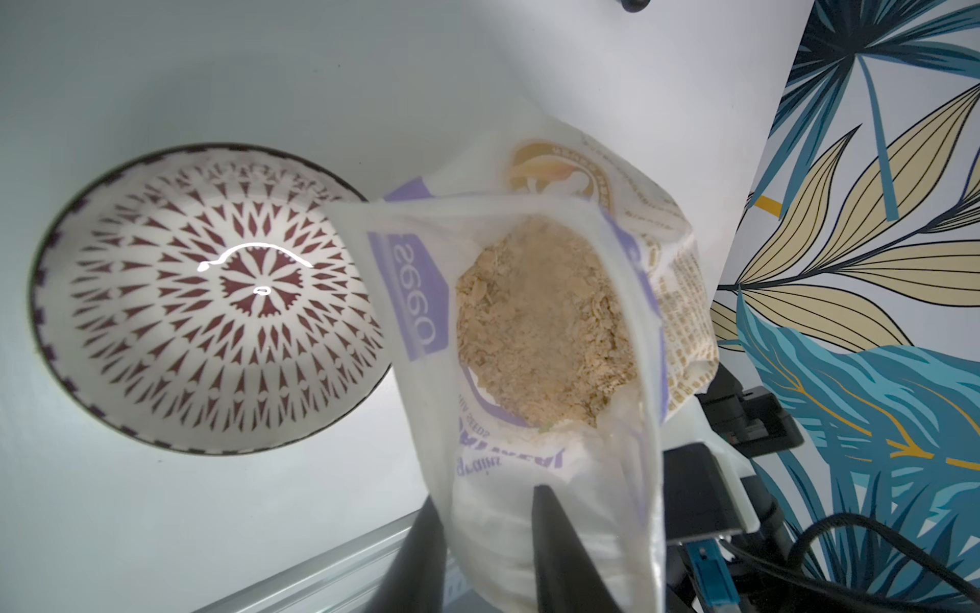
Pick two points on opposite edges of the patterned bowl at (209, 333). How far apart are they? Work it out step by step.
Physical size ≈ 10.8 cm
Opposite edges: (181, 147), (228, 454)
Size in the image = √((228 − 181)² + (454 − 147)²) = 311 px
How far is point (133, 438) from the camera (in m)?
0.118
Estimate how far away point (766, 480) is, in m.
0.533
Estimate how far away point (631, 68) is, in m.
0.276
